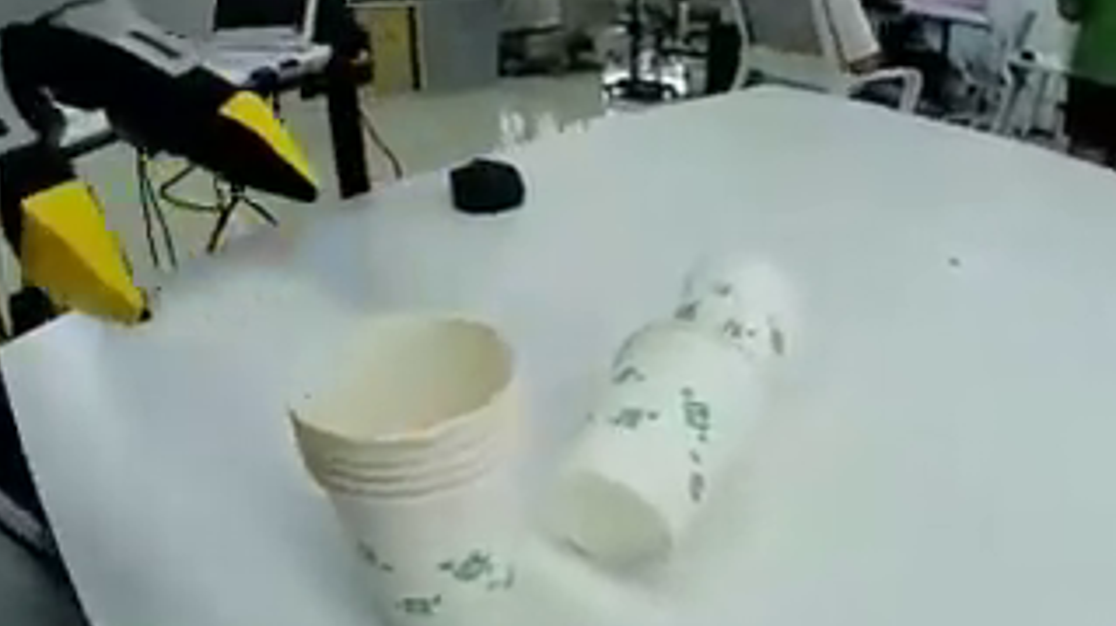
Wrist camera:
the white paper cup at x=683, y=393 physical width = 2.2 inches
the white paper cup at x=683, y=393 size along longest axis = 4.0 inches
sensor-to-white paper cup at x=683, y=393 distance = 11.3 inches
